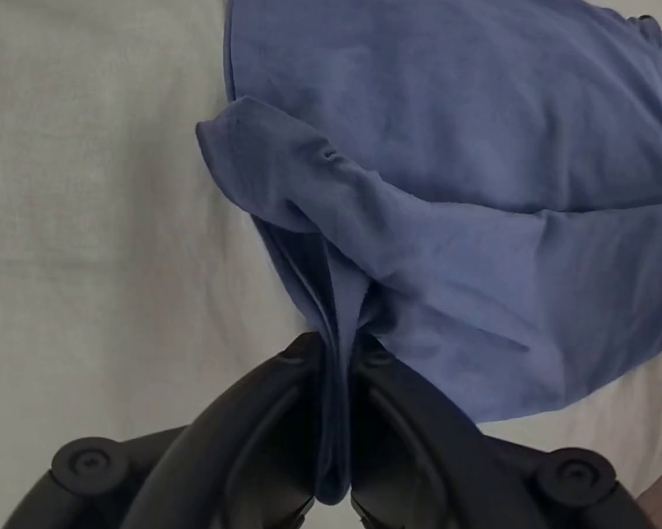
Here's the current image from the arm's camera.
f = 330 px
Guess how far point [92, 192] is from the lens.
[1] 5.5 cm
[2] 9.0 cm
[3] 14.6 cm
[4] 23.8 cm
3
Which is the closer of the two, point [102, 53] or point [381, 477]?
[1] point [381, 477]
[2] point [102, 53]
1
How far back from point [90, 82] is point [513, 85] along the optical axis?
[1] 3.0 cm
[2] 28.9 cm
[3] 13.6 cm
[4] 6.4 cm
1
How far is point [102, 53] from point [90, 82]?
2.4 cm
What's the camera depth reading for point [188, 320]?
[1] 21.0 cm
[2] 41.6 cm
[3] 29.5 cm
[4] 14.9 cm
4
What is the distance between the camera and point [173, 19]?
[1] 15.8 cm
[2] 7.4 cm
1
